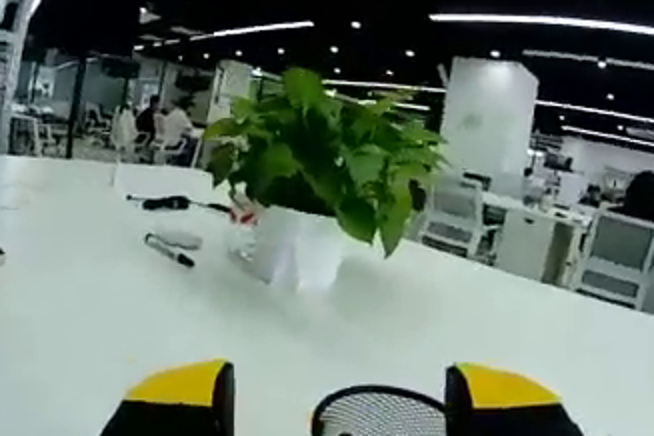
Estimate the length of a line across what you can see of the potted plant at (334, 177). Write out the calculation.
Physical size ≈ 26.4 cm
Edges: (284, 73), (366, 242)
Size in pixels = √((366 - 284)² + (242 - 73)²) = 188 px
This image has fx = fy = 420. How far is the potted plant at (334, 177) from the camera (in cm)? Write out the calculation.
Depth = focal length × physical size / size in pixels = 420 × 26.4 / 188 = 59.0 cm
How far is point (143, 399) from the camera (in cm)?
8.0
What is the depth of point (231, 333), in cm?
46.2
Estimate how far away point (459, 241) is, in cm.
323.0
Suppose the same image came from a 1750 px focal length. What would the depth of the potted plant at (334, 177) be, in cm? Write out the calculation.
Depth = focal length × physical size / size in pixels = 1750 × 26.4 / 188 = 245.7 cm
